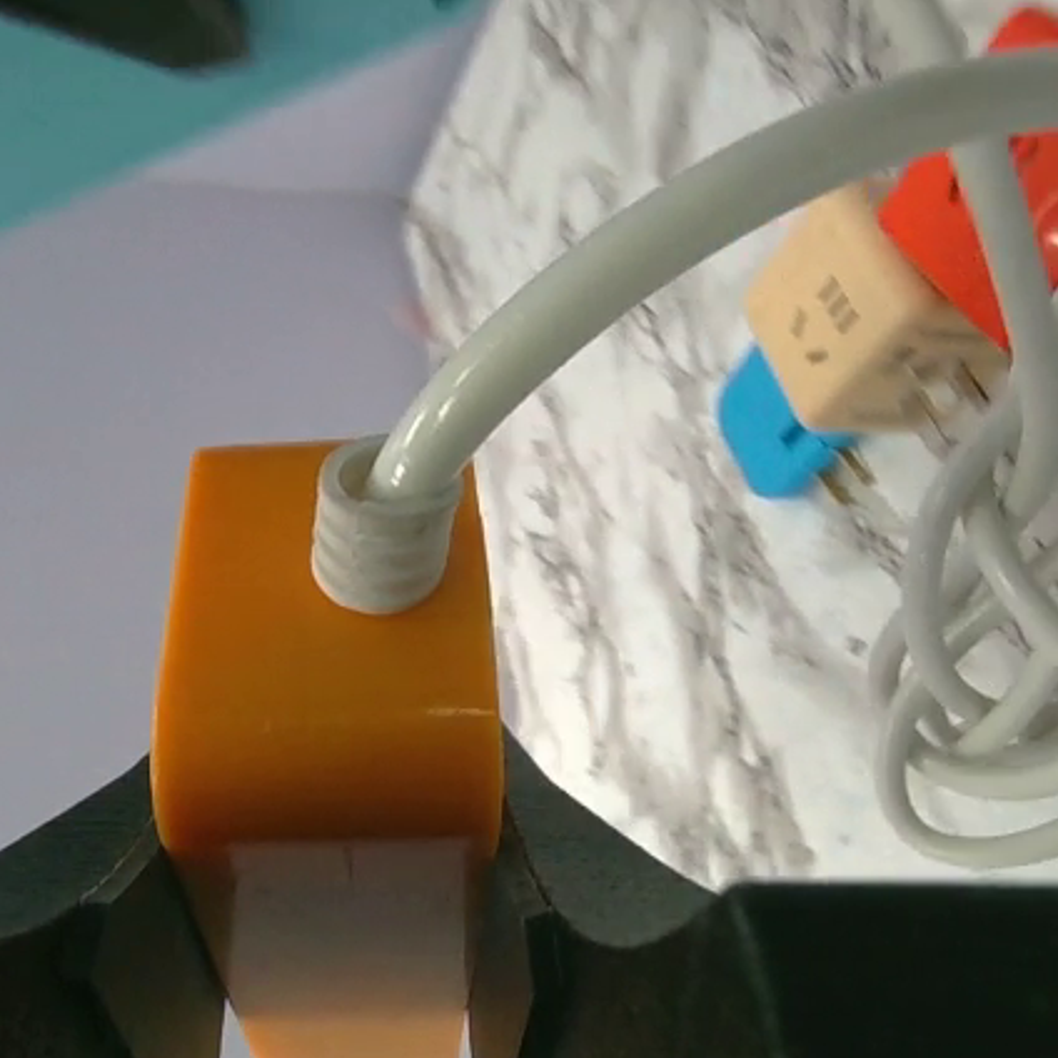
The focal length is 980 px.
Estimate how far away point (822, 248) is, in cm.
29.4
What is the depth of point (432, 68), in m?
0.672
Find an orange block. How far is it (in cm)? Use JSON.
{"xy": [325, 742], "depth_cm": 8.7}
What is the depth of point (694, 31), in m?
0.428
